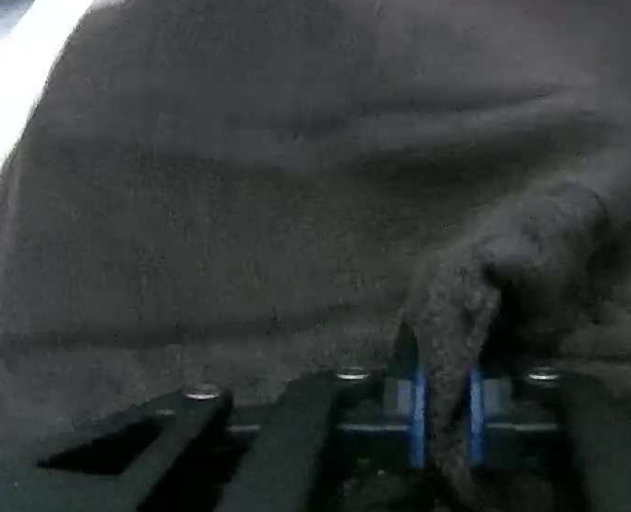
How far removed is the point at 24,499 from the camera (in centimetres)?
7.0

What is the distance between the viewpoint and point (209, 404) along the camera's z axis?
9.4cm

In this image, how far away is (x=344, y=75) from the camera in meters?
0.187

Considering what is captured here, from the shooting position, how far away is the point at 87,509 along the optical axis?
0.070 m

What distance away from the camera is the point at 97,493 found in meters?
0.073
